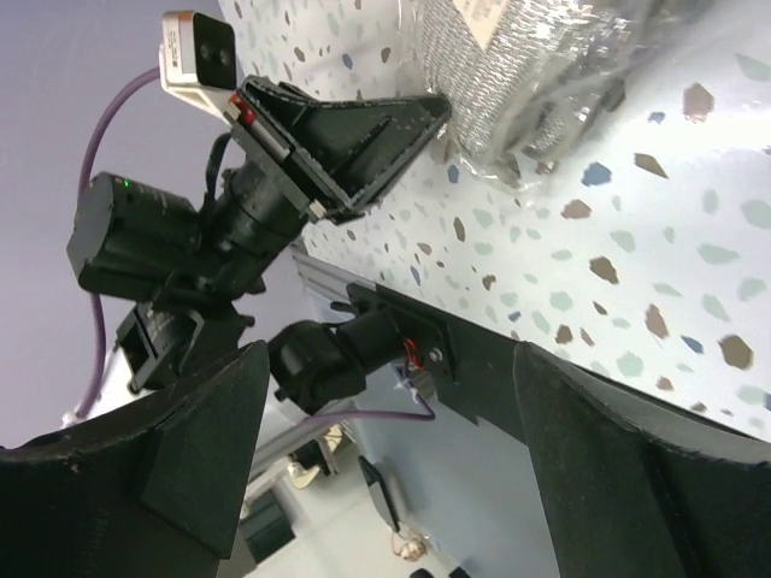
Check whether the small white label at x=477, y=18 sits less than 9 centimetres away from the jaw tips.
No.
